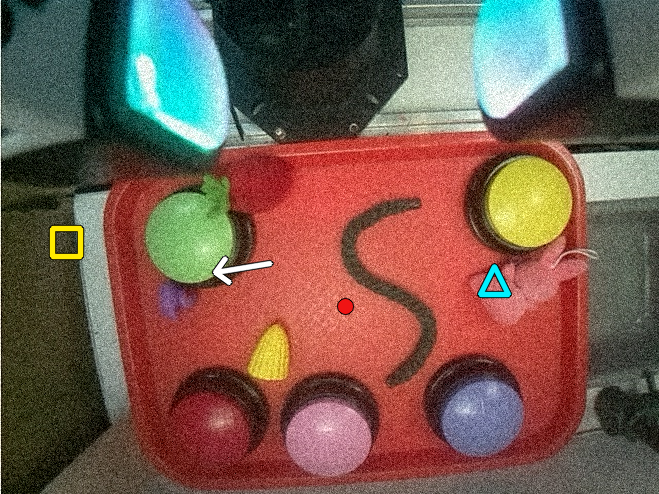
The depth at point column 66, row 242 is 12 inches.
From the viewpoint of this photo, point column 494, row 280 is 11 inches away.
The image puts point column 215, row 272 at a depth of 10 inches.
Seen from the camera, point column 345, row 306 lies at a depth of 12 inches.
